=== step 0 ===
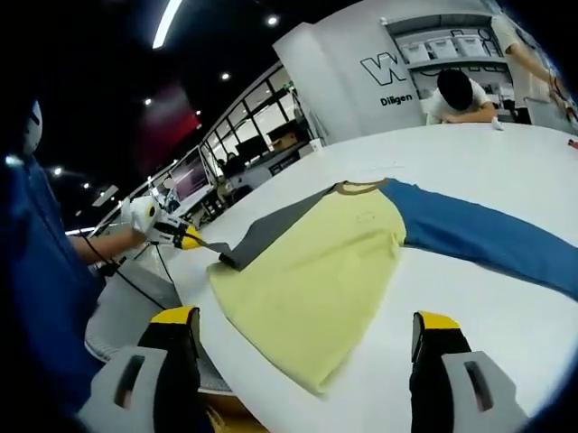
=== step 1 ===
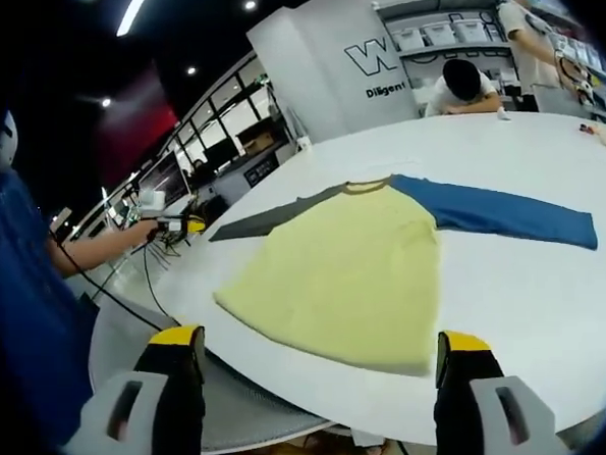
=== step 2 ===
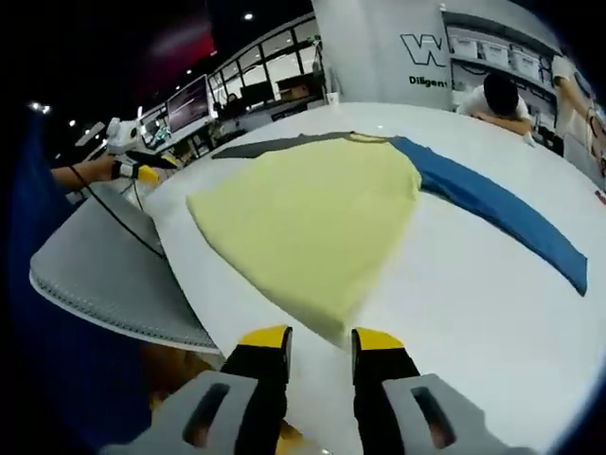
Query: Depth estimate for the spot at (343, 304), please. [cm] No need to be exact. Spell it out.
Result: Sixteen centimetres
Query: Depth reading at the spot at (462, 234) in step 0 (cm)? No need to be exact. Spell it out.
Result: Eighteen centimetres
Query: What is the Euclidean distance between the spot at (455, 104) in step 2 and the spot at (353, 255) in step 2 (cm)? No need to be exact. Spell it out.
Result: One hundred thirteen centimetres
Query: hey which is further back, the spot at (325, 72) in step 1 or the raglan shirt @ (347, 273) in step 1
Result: The spot at (325, 72) in step 1
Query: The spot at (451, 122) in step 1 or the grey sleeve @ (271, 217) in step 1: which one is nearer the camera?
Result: The grey sleeve @ (271, 217) in step 1
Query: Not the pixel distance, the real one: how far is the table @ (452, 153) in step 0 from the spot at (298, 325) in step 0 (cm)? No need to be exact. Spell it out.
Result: Fifty-seven centimetres
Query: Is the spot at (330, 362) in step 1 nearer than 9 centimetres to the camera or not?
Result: No
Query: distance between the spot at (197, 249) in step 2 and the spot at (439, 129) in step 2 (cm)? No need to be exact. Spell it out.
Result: Seventy-one centimetres
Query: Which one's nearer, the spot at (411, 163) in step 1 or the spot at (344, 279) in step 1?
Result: The spot at (344, 279) in step 1
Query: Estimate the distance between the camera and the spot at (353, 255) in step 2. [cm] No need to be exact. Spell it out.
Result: Twenty centimetres
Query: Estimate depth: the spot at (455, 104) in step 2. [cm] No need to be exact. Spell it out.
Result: Sixty-nine centimetres
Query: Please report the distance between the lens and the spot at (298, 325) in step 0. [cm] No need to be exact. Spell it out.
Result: Twenty centimetres
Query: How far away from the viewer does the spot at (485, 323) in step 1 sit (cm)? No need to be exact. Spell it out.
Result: Fourteen centimetres
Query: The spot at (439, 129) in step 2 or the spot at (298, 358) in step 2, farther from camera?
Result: The spot at (439, 129) in step 2
